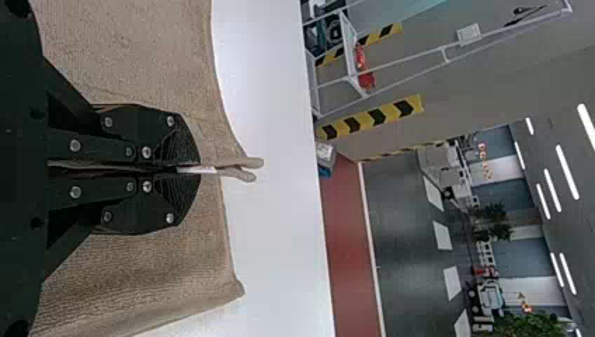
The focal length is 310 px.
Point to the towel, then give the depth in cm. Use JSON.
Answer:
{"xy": [141, 267], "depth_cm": 21.2}

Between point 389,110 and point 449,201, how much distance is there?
8.132 m

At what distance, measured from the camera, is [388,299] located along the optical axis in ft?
10.027

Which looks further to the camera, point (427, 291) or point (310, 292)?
point (427, 291)

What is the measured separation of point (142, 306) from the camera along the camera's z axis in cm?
20.4

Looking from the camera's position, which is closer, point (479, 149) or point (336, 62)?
point (336, 62)

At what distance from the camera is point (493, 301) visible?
304.21 inches

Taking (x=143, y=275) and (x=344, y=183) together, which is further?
(x=344, y=183)

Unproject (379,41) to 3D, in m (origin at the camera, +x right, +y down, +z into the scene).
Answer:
(0.579, -0.939, 2.265)

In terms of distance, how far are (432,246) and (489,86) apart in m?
4.349

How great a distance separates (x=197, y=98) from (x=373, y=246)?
303.5 centimetres

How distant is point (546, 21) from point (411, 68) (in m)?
0.730

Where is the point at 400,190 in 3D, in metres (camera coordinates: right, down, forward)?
(1.469, 0.343, 4.537)

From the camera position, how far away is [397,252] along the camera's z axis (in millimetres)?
3685

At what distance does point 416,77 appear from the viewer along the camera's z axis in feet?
6.664

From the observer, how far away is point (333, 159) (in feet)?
7.254

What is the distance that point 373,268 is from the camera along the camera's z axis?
9.687 feet

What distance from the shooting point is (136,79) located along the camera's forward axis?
0.251m
